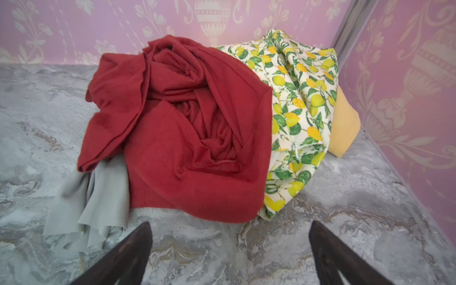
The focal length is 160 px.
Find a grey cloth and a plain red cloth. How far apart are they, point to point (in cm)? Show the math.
Grey cloth: pixel (91, 204), depth ≈ 17.7 cm
Plain red cloth: pixel (182, 102), depth ≈ 21.2 cm
Offset in the image plane ≈ 14.6 cm
Depth offset = 21.2 - 17.7 = 3.5 cm
Total distance = sqrt(offset in the image plane^2 + depth offset^2) = sqrt(14.6^2 + 3.5^2) = 15.0 cm
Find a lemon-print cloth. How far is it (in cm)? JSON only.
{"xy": [296, 67], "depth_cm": 28.1}
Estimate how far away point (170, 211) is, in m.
0.196
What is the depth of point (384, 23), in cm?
31.8
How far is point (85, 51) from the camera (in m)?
0.410
